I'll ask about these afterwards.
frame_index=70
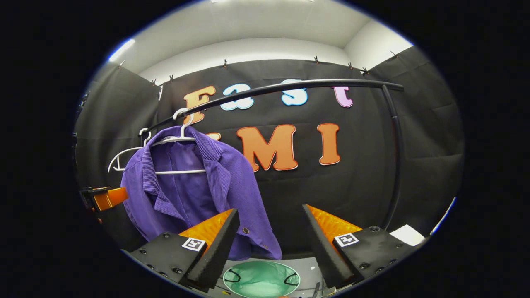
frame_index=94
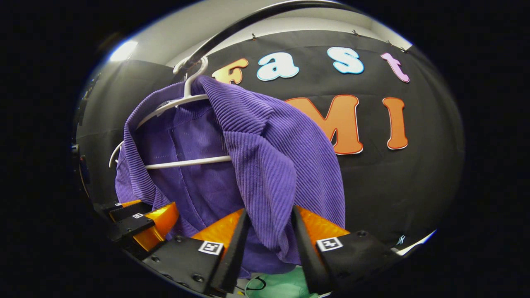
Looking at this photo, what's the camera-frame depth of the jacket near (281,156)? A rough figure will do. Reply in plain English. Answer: The jacket near (281,156) sits about 12 centimetres away.
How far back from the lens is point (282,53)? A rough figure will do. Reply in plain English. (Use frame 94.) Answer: That's 59 centimetres.
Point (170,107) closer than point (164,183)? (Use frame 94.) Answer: yes
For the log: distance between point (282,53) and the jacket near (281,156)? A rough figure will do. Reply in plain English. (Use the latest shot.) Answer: approx 85 centimetres
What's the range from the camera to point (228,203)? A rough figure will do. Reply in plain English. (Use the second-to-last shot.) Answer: Estimated at 31 centimetres.
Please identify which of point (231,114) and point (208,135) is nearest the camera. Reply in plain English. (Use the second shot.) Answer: Pretty sure it's point (231,114).
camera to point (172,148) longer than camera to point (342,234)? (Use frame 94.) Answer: yes
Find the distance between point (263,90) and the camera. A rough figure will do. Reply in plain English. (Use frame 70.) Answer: Around 23 centimetres.
